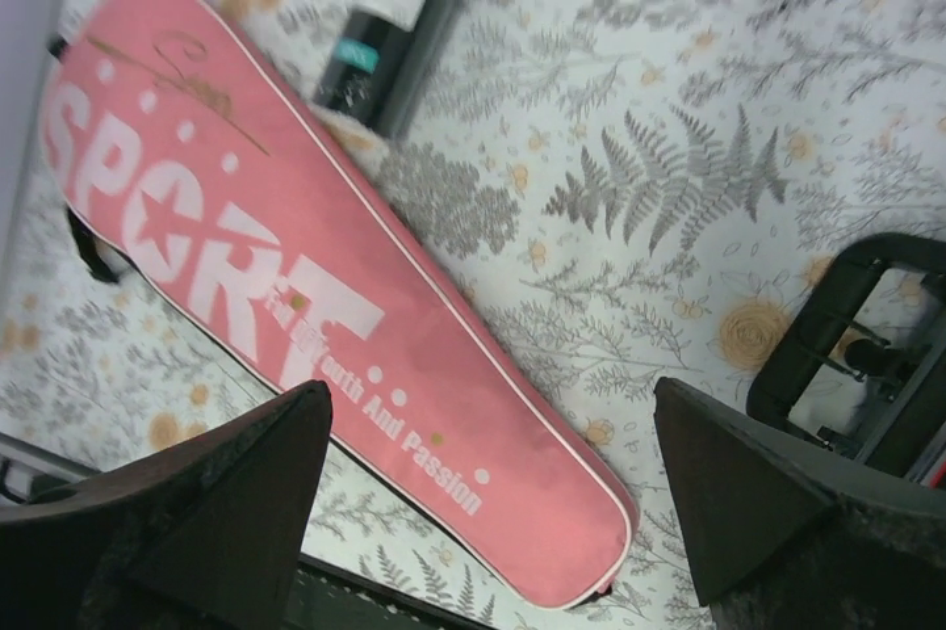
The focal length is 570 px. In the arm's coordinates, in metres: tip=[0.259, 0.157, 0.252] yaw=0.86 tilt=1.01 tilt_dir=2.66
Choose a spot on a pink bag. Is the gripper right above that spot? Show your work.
Pink bag: at (208, 177)
Where the gripper would land: (626, 379)
Gap right in the image ~ -0.326 m
Gap up in the image ~ 0.167 m
Image right, in the arm's axes = (cos(yaw), sin(yaw)) = (cos(0.86), sin(0.86)) = (0.652, 0.758)
Image up, in the arm's axes = (-sin(yaw), cos(yaw)) = (-0.758, 0.652)
Move = gap right * image right + gap up * image up = -0.326 * (0.652, 0.758) + 0.167 * (-0.758, 0.652) = (-0.339, -0.138) m
Target = tip + move = (0.259, 0.157) + (-0.339, -0.138) = (-0.080, 0.019) m
Distance to move = sqrt((-0.339)**2 + (-0.138)**2) = 0.366 m
Lined up (within 0.02 m)? 0.366 >= 0.02, so no
